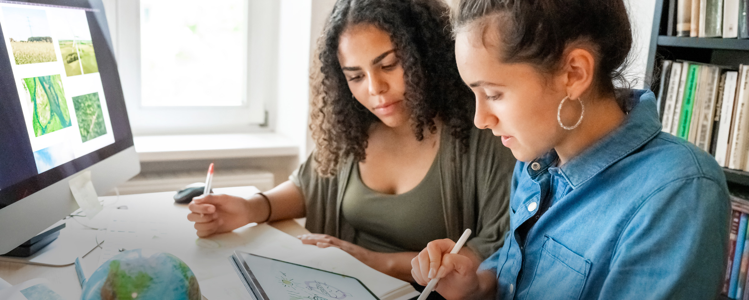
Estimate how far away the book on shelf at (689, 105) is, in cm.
114.7
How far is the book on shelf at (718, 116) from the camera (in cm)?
110.0
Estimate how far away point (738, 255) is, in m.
1.099
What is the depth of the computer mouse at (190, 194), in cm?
119.8
